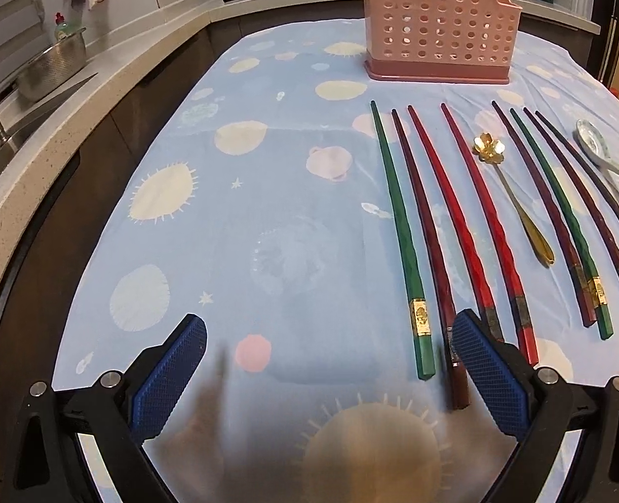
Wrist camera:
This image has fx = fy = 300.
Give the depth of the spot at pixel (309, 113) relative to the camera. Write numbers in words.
twenty-six centimetres

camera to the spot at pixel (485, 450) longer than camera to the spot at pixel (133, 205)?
nope

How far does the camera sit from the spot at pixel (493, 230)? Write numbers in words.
sixteen centimetres

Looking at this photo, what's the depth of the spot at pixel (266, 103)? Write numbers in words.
twenty-nine centimetres

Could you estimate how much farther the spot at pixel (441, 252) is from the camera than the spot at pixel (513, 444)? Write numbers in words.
six centimetres

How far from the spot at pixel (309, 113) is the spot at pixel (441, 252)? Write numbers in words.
eighteen centimetres

